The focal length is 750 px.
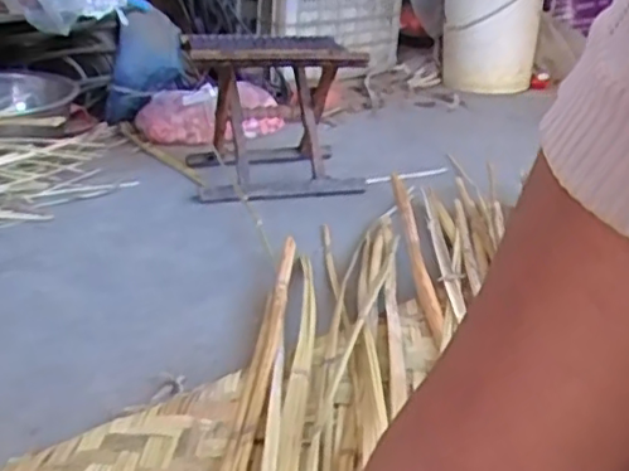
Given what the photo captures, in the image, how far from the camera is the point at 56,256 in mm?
1009

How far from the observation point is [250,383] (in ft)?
2.35

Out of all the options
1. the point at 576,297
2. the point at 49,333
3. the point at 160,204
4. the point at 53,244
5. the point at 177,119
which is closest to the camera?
the point at 576,297

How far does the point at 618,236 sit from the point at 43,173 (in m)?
1.20

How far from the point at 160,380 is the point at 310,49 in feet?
2.02

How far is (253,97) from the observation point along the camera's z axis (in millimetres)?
1724

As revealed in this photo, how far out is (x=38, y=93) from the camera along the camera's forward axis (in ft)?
5.04

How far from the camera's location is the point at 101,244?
1.05 m

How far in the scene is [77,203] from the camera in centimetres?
119.3

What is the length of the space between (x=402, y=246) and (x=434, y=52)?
44.89 inches

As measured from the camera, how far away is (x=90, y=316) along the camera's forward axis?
35.22 inches

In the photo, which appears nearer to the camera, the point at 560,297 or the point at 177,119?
the point at 560,297

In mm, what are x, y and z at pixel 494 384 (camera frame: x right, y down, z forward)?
(52, 43, 217)

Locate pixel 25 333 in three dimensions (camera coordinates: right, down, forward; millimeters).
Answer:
(-331, 112, 858)

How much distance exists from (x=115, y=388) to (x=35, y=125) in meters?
0.63

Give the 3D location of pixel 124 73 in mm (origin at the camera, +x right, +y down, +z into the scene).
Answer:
(-379, -323, 1490)

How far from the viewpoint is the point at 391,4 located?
189.8cm

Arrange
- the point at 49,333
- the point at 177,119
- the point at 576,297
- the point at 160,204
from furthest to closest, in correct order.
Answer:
the point at 177,119 > the point at 160,204 > the point at 49,333 > the point at 576,297

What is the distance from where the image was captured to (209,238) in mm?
1085

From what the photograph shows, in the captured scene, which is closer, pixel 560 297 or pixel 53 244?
pixel 560 297

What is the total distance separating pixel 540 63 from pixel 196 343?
142.3cm

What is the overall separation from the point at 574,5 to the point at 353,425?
65.80 inches

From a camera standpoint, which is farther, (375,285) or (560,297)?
(375,285)
